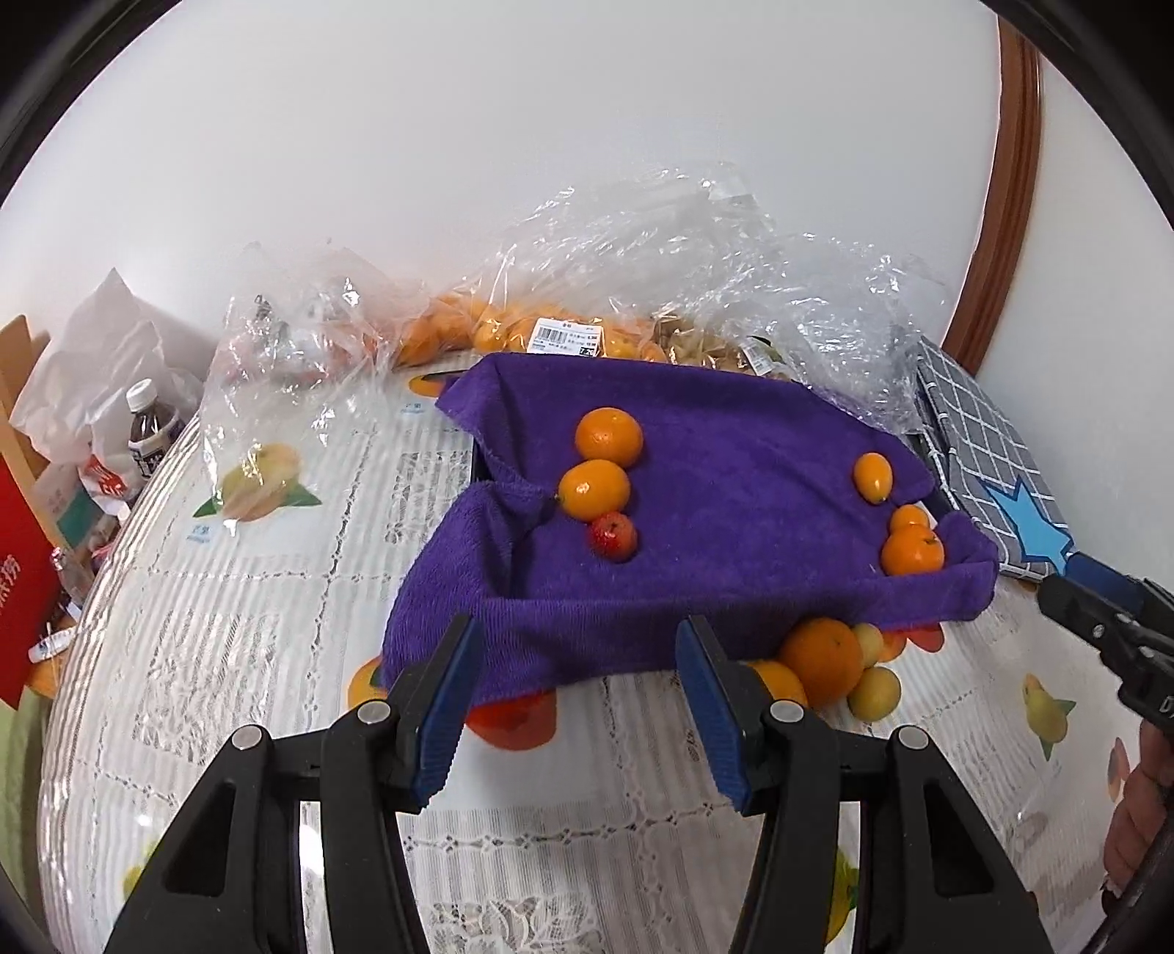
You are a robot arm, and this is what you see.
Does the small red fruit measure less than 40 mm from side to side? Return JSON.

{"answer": true}

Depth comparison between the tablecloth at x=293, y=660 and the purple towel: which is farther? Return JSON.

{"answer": "purple towel"}

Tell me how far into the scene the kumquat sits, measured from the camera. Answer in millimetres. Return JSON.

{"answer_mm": 276}

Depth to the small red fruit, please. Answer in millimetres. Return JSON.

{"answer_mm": 208}

